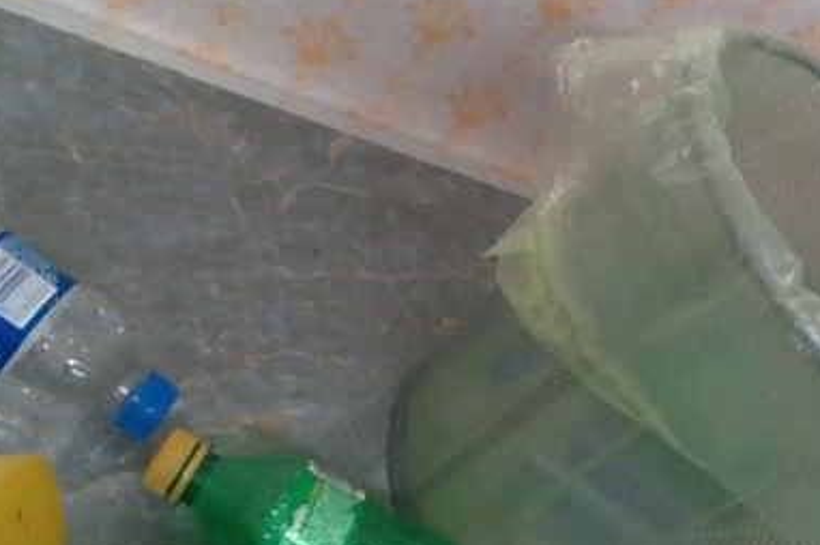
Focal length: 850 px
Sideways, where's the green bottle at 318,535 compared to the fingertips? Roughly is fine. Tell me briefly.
Probably 7 centimetres left.
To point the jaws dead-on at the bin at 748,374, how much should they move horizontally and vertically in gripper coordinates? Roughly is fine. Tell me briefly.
Shift 9 centimetres right and 11 centimetres down.
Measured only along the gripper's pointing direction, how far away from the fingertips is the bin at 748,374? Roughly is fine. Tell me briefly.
16 centimetres.
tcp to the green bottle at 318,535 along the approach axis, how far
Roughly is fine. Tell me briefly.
About 20 centimetres.
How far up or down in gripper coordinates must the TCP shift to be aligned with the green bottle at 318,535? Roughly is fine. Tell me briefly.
Move 24 centimetres down.
